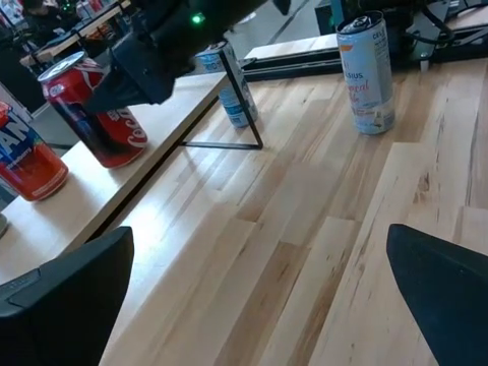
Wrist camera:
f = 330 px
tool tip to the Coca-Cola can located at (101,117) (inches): 12
